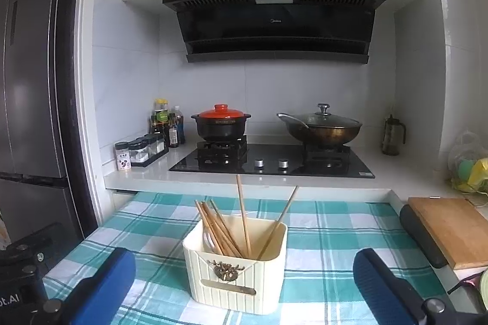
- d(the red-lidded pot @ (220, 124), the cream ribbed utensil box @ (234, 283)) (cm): 74
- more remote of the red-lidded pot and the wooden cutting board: red-lidded pot
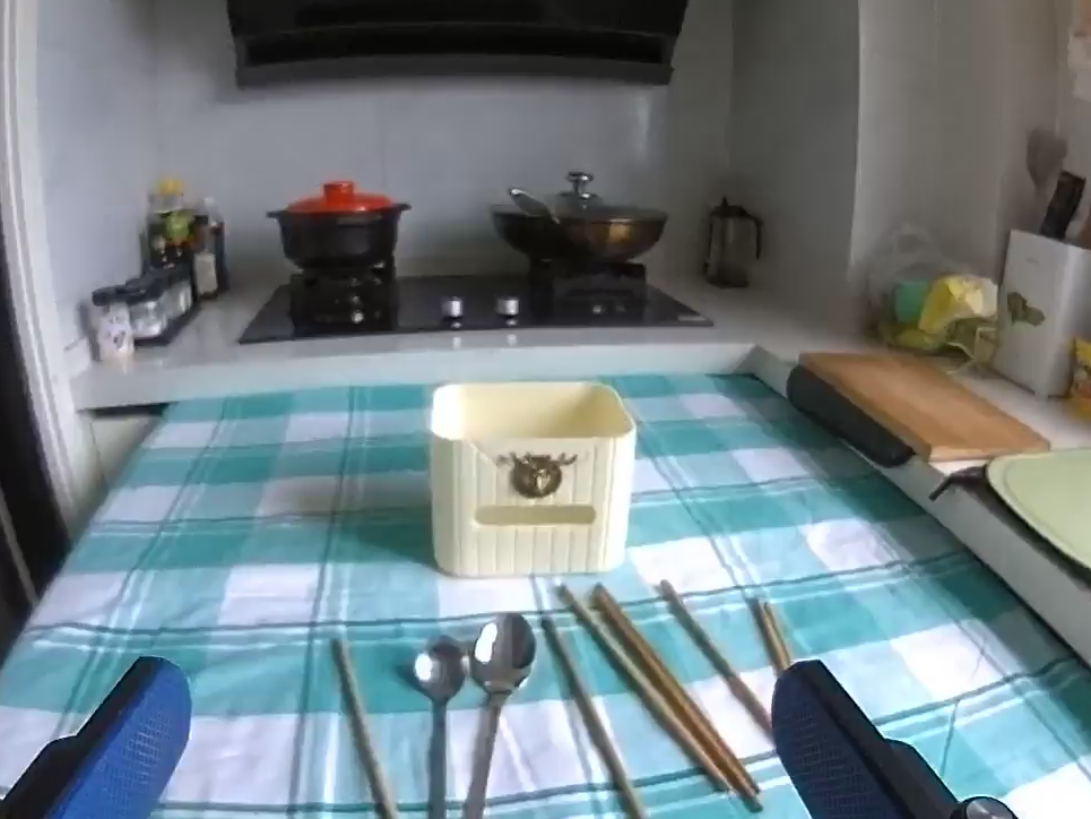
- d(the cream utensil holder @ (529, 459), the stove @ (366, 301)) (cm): 72
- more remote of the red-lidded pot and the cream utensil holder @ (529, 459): red-lidded pot
